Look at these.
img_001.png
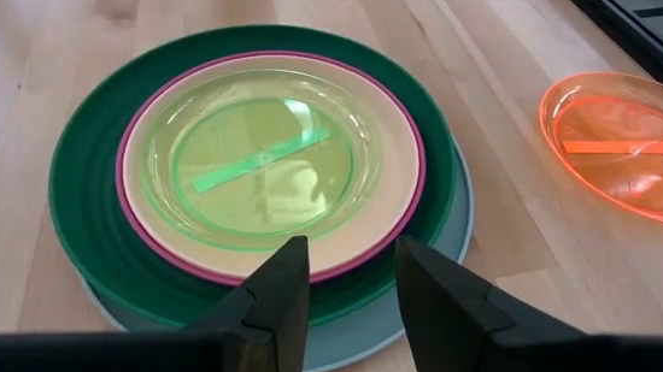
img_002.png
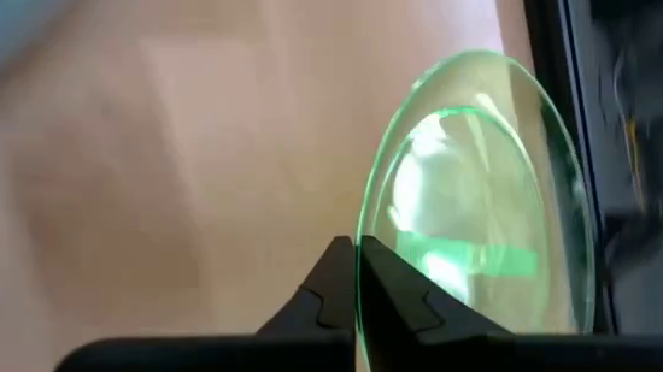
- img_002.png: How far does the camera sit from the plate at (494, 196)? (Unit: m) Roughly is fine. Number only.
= 0.17
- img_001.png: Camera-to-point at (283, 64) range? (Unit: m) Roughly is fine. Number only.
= 0.29
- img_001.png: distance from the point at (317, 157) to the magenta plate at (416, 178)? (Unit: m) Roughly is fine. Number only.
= 0.07
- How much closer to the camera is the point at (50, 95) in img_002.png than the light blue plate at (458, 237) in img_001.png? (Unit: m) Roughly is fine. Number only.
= 0.14
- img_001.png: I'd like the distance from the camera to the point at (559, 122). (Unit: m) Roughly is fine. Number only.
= 0.33
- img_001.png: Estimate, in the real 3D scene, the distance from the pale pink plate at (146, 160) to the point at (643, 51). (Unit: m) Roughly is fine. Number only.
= 0.46
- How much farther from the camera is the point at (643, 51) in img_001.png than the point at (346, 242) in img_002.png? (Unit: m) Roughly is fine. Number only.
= 0.29
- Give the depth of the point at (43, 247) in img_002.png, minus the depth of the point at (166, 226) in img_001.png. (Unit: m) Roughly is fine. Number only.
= -0.11
